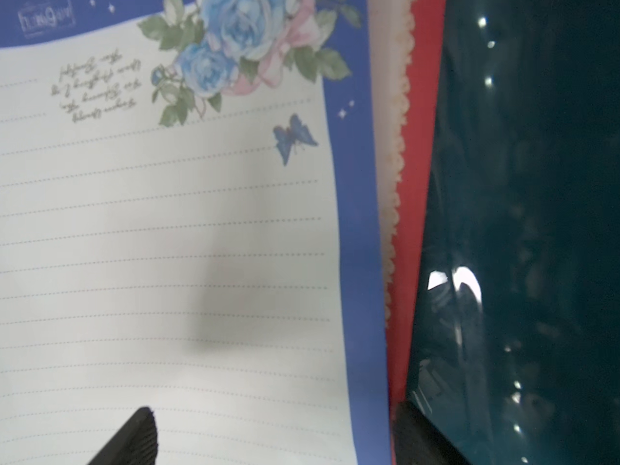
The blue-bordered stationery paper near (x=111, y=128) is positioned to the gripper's left.
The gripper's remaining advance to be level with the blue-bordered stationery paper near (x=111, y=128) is 42 mm.
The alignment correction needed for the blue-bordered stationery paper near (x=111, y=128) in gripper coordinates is 50 mm to the left and 70 mm up.
